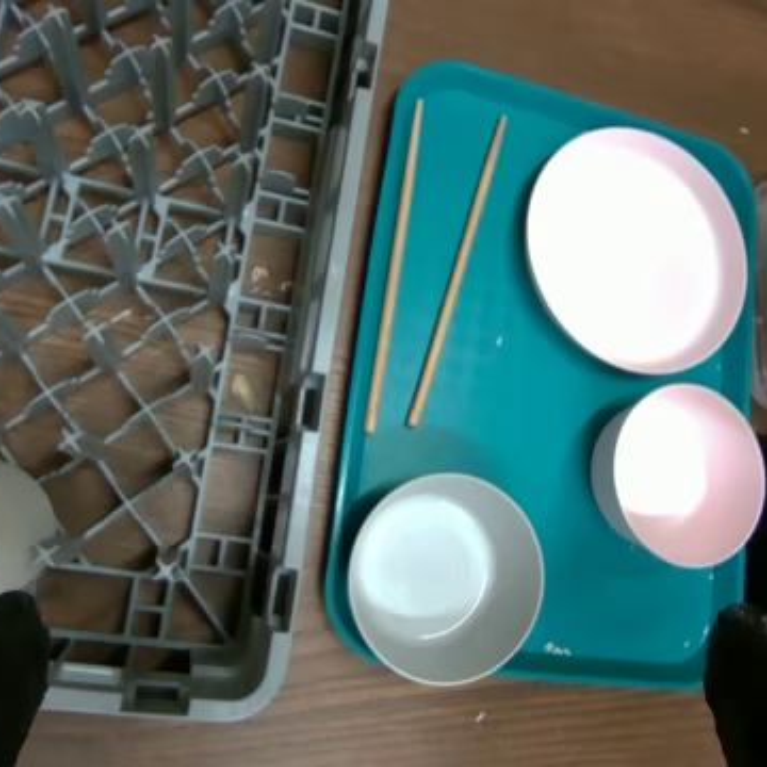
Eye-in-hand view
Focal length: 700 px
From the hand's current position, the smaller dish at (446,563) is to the right.
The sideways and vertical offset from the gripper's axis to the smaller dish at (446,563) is 1.7in right and 8.9in down.
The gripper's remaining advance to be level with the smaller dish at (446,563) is 11.0in.
